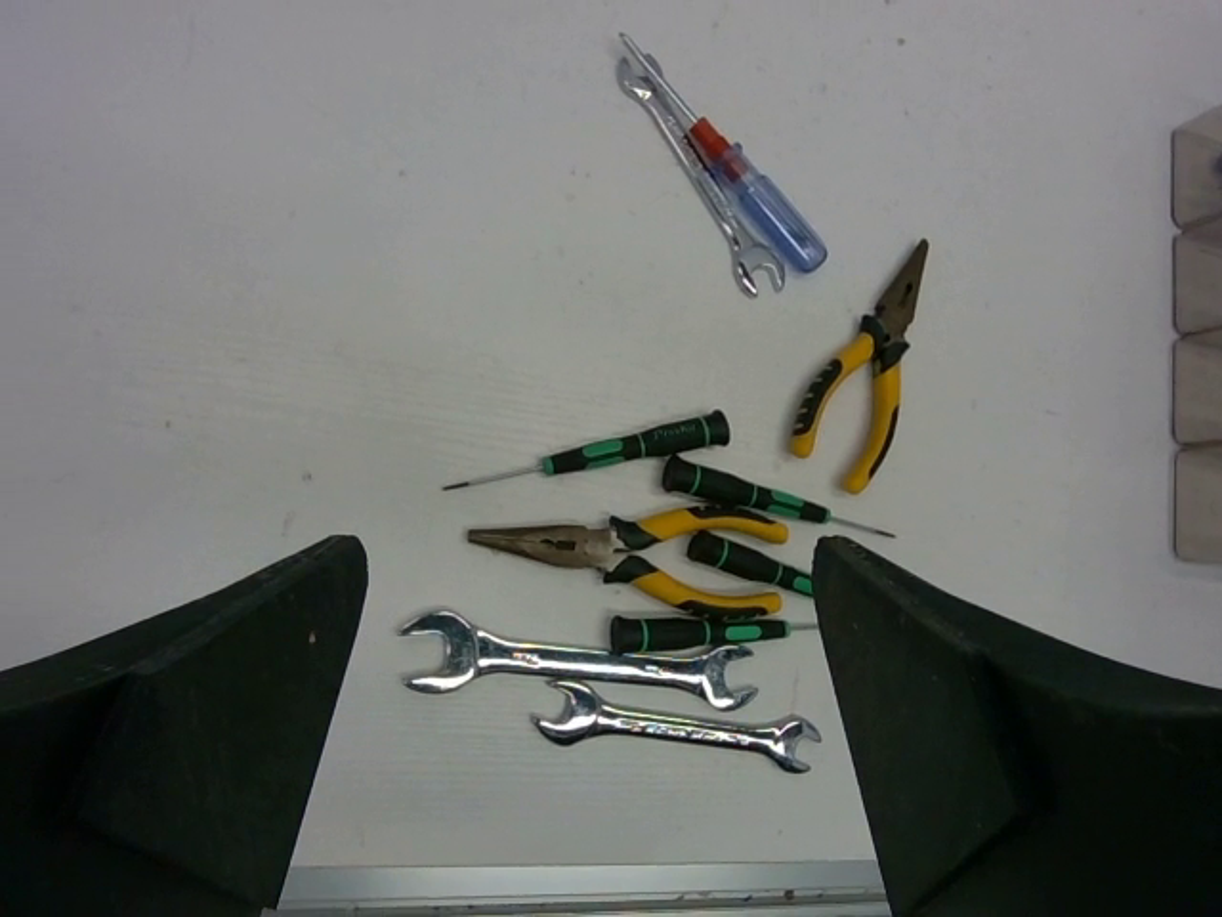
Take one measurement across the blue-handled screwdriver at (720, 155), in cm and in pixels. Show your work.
True size ≈ 15.2 cm
Edges: (632, 56), (818, 264)
Size in pixels = √((818 − 632)² + (264 − 56)²) = 279 px
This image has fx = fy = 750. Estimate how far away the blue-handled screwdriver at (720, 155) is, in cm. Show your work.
Depth = focal length × true size / size in pixels = 750 × 15.2 / 279 = 40.9 cm
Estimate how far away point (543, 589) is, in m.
0.36
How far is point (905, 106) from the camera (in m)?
0.46
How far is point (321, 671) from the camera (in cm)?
12.8
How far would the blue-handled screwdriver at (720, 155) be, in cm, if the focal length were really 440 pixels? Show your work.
Depth = focal length × true size / size in pixels = 440 × 15.2 / 279 = 24.0 cm
